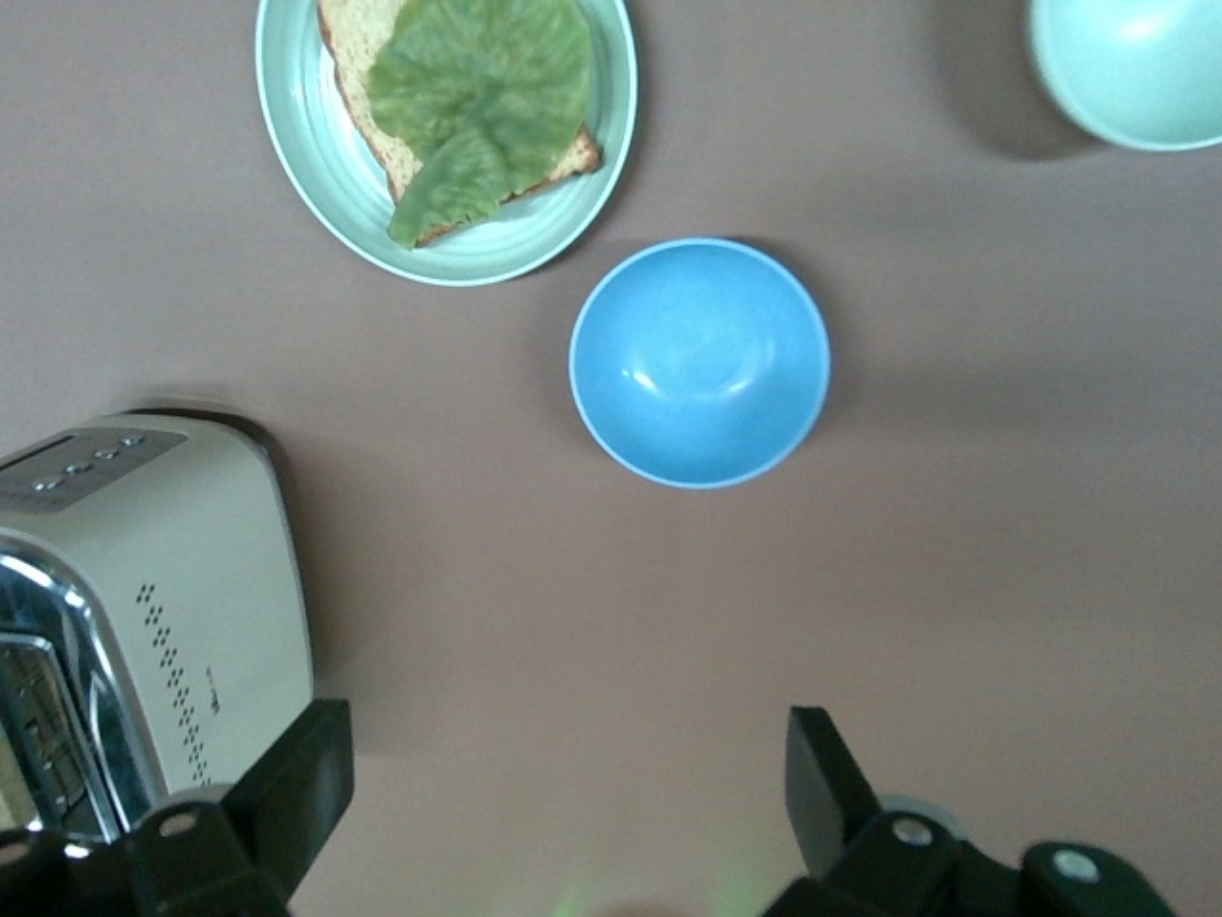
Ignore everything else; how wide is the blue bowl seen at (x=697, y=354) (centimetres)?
13.7
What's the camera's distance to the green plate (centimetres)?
41.1
